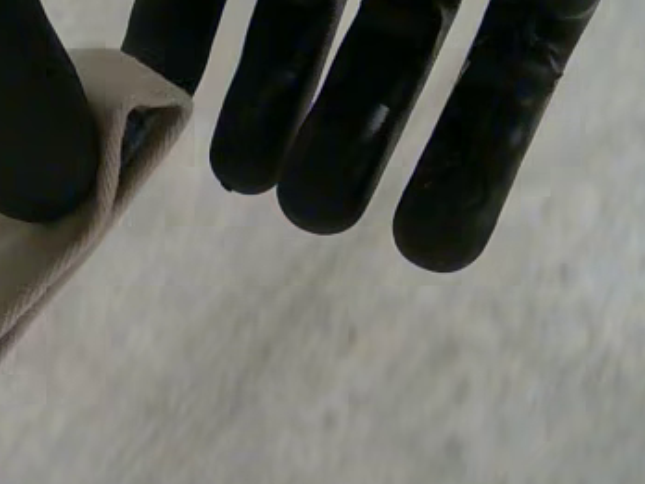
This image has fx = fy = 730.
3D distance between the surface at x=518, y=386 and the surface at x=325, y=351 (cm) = 16
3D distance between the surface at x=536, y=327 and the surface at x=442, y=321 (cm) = 8
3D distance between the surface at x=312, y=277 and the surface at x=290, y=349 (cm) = 7
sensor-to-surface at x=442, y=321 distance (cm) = 66
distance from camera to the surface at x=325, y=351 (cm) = 66
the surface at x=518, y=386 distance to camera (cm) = 63
